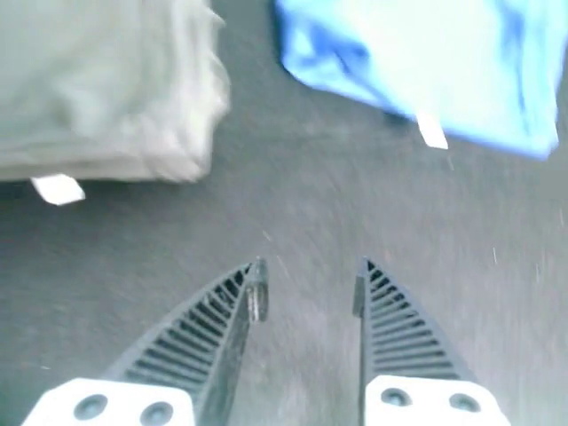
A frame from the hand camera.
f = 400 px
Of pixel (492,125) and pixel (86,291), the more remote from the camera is pixel (492,125).
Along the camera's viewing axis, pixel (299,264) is 229 mm out.
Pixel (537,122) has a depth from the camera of 257 mm.
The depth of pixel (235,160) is 227 mm.
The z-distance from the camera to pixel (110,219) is 215 mm.
